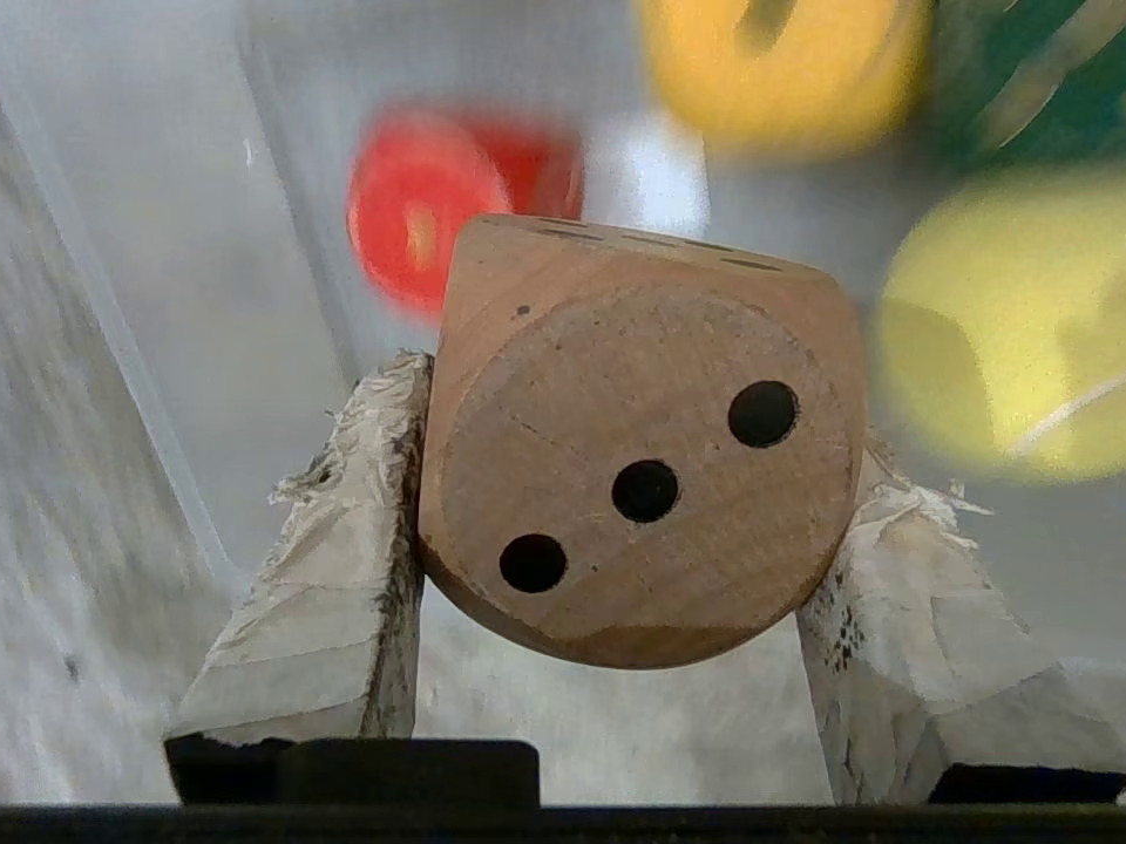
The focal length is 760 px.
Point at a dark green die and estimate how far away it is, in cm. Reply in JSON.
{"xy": [1073, 69], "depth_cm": 11.9}
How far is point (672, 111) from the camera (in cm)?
15.6
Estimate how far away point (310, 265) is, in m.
0.265
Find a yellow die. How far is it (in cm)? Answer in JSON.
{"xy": [779, 59], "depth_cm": 13.6}
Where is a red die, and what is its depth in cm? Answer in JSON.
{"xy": [441, 199], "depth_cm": 17.9}
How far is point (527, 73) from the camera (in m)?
0.208
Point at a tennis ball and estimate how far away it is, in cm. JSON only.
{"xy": [1073, 318], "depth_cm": 12.7}
